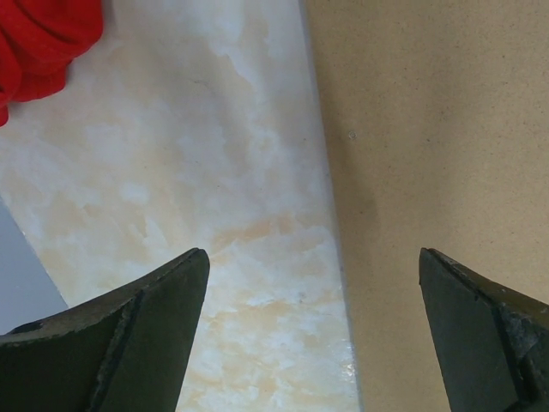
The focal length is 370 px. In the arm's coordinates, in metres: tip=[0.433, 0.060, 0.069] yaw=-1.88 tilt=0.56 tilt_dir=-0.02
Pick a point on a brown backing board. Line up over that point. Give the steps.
Brown backing board: at (497, 99)
Where the gripper would land: (328, 216)
Error right in the picture ≈ 0.072 m
Error up in the picture ≈ 0.060 m
Picture right, in the arm's axes = (cos(yaw), sin(yaw)) = (cos(-1.88), sin(-1.88)) = (-0.304, -0.953)
Picture up, in the arm's axes = (-sin(yaw), cos(yaw)) = (0.953, -0.304)
Move = error right × picture right + error up × picture up = 0.072 × (-0.304, -0.953) + 0.060 × (0.953, -0.304) = (0.035, -0.087) m
Target = tip + move = (0.433, 0.060) + (0.035, -0.087) = (0.468, -0.027) m
Length of the move = √(0.035² + (-0.087)²) = 0.094 m
Lined up already (within 0.02 m)? 0.094 ≥ 0.02, so no
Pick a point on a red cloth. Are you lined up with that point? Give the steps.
Red cloth: at (14, 40)
Where the gripper would land: (328, 216)
Error right in the picture ≈ -0.113 m
Error up in the picture ≈ 0.080 m
Picture right, in the arm's axes = (cos(yaw), sin(yaw)) = (cos(-1.88), sin(-1.88)) = (-0.304, -0.953)
Picture up, in the arm's axes = (-sin(yaw), cos(yaw)) = (0.953, -0.304)
Move = error right × picture right + error up × picture up = -0.113 × (-0.304, -0.953) + 0.080 × (0.953, -0.304) = (0.111, 0.083) m
Target = tip + move = (0.433, 0.060) + (0.111, 0.083) = (0.544, 0.143) m
Length of the move = √(0.111² + 0.083²) = 0.139 m
Lined up (within 0.02 m)? 0.139 ≥ 0.02, so no
